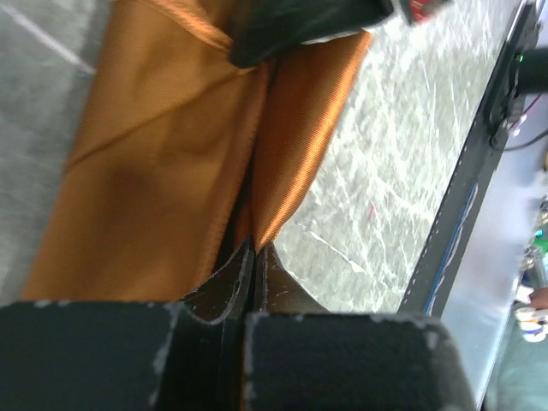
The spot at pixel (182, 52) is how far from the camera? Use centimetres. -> 15.4 centimetres
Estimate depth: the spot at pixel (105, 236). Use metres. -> 0.147 metres
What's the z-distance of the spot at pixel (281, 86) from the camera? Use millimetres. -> 168 millimetres
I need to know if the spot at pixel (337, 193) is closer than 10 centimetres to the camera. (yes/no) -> No
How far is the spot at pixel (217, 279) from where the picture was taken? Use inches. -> 3.8 inches
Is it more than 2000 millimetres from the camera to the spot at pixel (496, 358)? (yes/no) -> No
